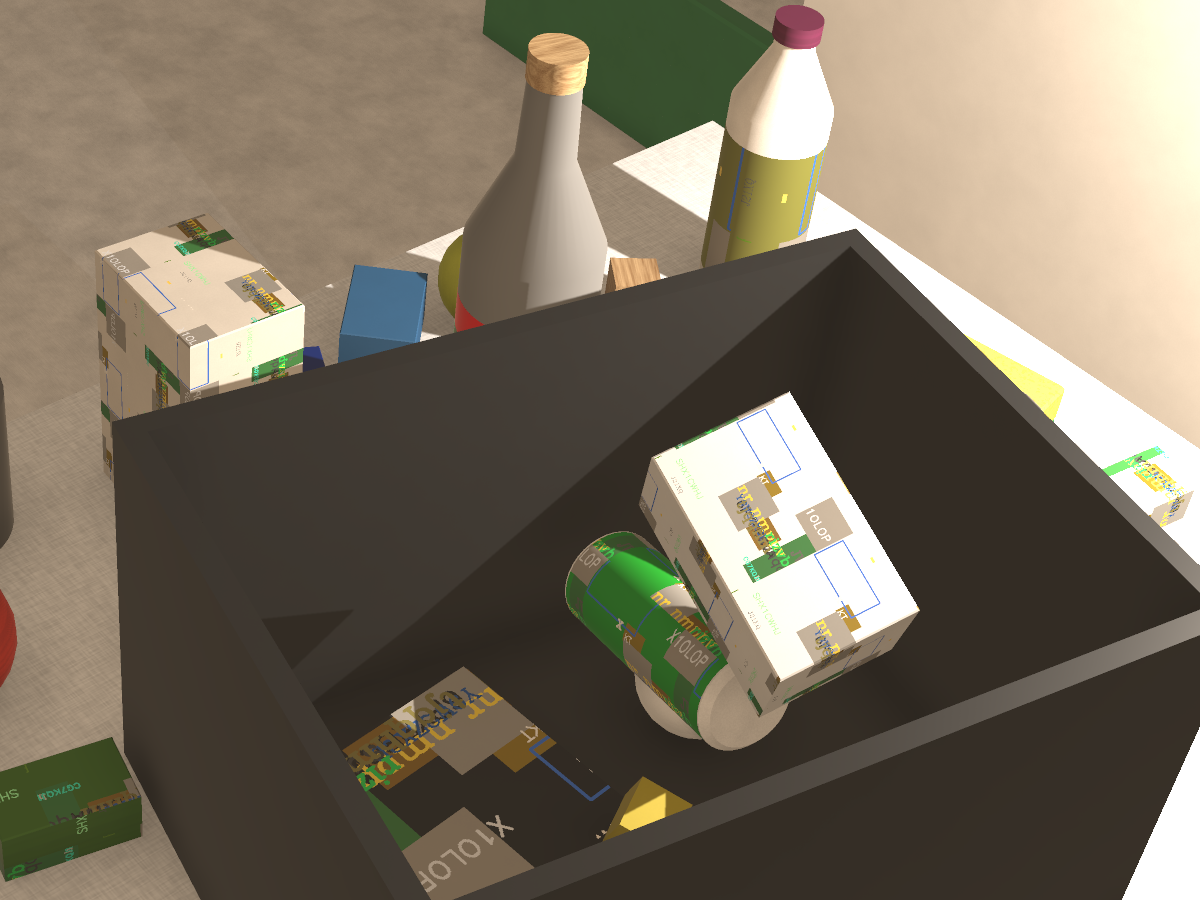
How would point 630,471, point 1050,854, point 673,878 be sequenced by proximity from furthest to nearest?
1. point 630,471
2. point 1050,854
3. point 673,878

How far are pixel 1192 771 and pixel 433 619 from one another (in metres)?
0.414

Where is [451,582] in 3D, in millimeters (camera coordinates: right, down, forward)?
(-76, 68, 1126)

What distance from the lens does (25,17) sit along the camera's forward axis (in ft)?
10.022

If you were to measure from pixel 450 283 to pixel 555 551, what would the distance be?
0.259 metres

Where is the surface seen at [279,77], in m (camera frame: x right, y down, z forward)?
(-0.441, -0.512, 3.018)

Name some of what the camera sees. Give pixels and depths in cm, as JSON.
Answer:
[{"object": "bottle", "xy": [772, 146], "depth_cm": 134.7}]

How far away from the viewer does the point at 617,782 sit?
1118 millimetres

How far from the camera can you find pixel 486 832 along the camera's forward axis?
3.410 ft

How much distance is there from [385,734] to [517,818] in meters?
0.081

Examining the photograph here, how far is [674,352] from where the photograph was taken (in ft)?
3.610

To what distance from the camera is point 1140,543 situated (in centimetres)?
98.1

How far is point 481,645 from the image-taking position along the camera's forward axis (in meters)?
1.174

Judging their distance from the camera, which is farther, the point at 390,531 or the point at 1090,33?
the point at 1090,33

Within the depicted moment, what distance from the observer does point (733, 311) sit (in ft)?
3.621

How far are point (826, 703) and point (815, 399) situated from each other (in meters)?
0.163

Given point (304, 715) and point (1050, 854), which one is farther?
point (1050, 854)

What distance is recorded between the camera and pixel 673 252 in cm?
147.1
